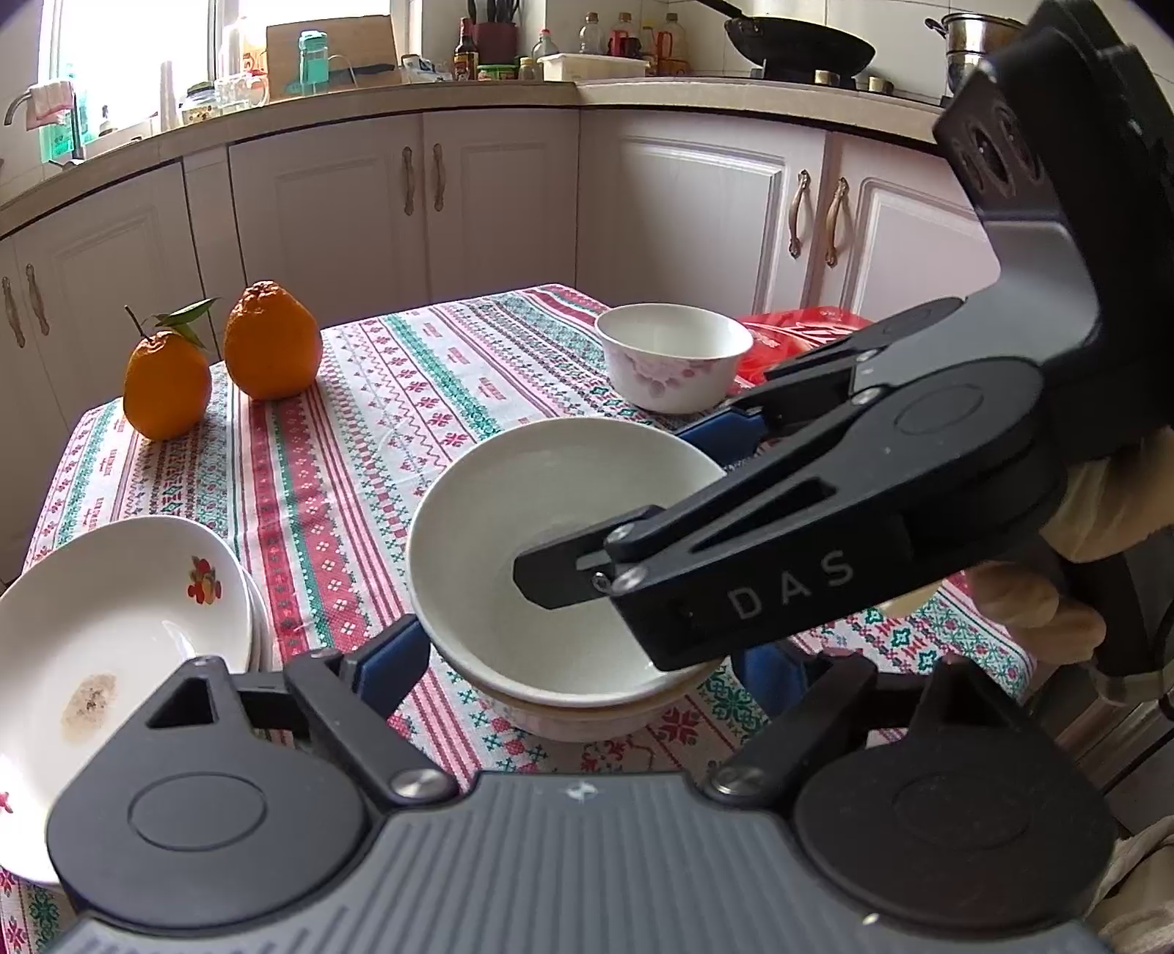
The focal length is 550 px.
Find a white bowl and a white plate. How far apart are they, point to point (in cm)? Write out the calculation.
White bowl: pixel (674, 339), depth ≈ 40.6 cm
White plate: pixel (124, 581), depth ≈ 19.2 cm
Gap in the image plane ≈ 33.2 cm
Depth gap = 40.6 − 19.2 = 21.4 cm
Distance = √(gap in the image plane² + depth gap²) = √(33.2² + 21.4²) = 39.5 cm
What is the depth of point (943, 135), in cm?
9.9
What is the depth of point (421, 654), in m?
0.131
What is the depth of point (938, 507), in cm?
7.0
